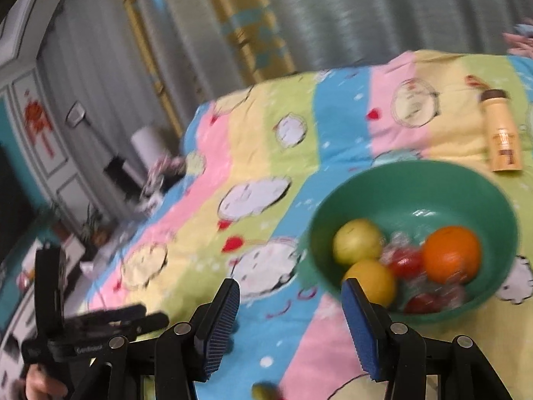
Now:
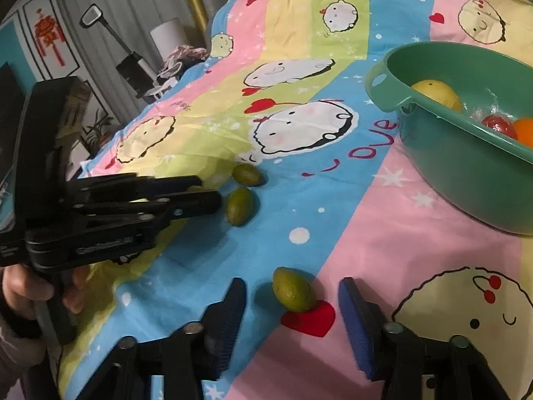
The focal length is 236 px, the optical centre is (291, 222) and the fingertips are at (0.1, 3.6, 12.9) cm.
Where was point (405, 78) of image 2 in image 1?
[333, 223]
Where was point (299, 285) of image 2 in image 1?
[267, 389]
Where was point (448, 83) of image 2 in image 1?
[369, 217]
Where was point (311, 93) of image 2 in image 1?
[271, 228]
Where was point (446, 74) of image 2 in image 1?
[369, 204]
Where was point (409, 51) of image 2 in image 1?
[337, 191]
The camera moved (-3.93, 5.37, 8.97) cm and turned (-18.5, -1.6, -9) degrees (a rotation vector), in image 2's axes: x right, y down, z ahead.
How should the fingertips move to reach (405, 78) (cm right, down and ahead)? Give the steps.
Same point in image 1: (333, 223)
Lens distortion: too large to triangulate
Depth by eye: about 16.2 cm
Right of the camera: about 10.1 cm
Down from the camera: about -12.7 cm
Offset = (right, down, depth) - fingertips = (10.1, -12.7, 16.2) - (0.1, 3.6, 12.9) = (10.0, -16.3, 3.3) cm
Is that point where the fingertips would close? no
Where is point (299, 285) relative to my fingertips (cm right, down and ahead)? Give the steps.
Same point in image 1: (267, 389)
Lens distortion: too large to triangulate
Depth by eye: about 11.7 cm
Right of the camera = (x - centre x) * depth / focal length = (299 - 291) * 11.7 / 236 = 0.4 cm
Down from the camera = (y - centre y) * depth / focal length = (285 - 222) * 11.7 / 236 = 3.1 cm
Offset = (right, down, depth) - fingertips = (0.4, 3.1, 11.7) - (0.1, 3.6, 12.9) = (0.3, -0.5, -1.2) cm
Is that point where the fingertips would close? yes
